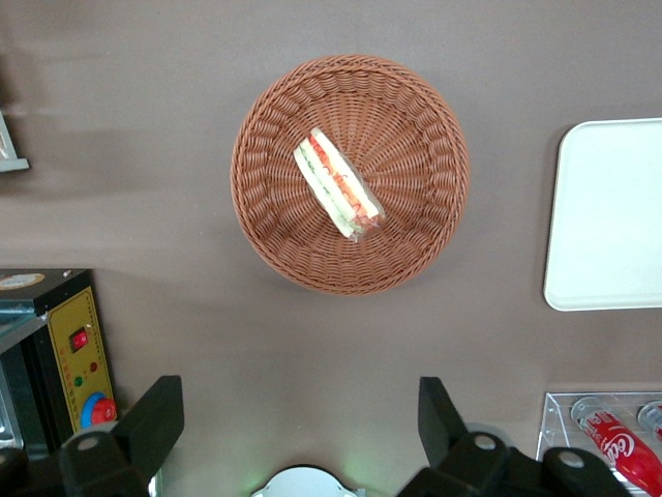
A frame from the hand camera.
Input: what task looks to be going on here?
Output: a robot seems to be picking up or placing a wrapped sandwich at the basket.
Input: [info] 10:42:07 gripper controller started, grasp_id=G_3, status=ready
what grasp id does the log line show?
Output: G_3
Input: If I drew a straight line from the sandwich at x=338, y=183 to the basket at x=271, y=223, how long would it be? Use cm. Answer in JSON.
Output: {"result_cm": 13.2}
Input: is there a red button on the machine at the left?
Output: yes, there is
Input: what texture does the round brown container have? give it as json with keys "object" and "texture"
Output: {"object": "round brown container", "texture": "woven wicker"}
